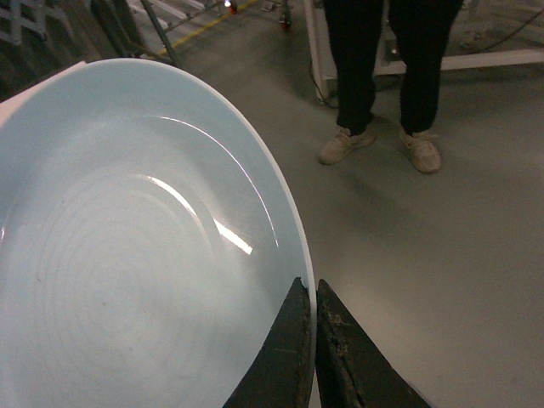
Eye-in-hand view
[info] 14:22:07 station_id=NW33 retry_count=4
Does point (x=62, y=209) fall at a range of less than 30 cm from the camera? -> yes
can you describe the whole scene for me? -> a big pale dish with shiny reflections fills the left side, with the dark tips of a gripper at its edge. behind it is a smooth grey floor where someone in dark trousers and light shoes is standing. there are metal frames and a yellow line on the floor further back.
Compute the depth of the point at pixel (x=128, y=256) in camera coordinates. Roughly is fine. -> Close to 13 cm.
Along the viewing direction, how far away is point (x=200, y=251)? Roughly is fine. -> It's roughly 12 cm from the lens.
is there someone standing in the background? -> yes, you can see a person's legs and shoes near the top of the photo.
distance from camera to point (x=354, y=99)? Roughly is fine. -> Estimated at 125 cm.
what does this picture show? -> a shiny, pale round dish held by a dark gripper above a grey floor, with a person's legs in the background.
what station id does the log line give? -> it's NW33
